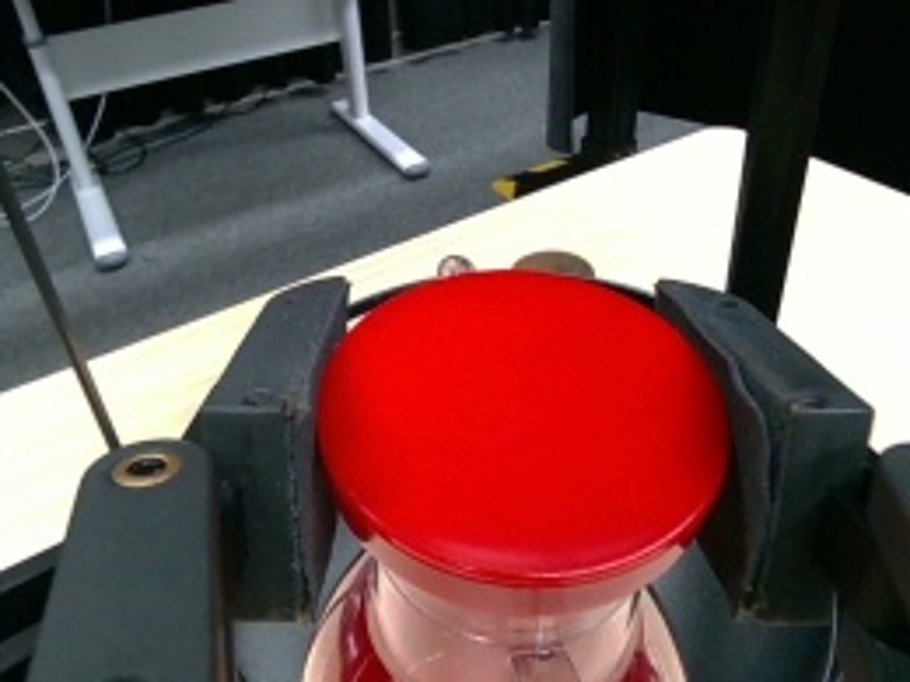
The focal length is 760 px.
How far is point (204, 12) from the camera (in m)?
1.757
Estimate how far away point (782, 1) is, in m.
0.252
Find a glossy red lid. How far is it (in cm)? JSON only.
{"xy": [523, 410], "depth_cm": 8.1}
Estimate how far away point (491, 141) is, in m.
2.001
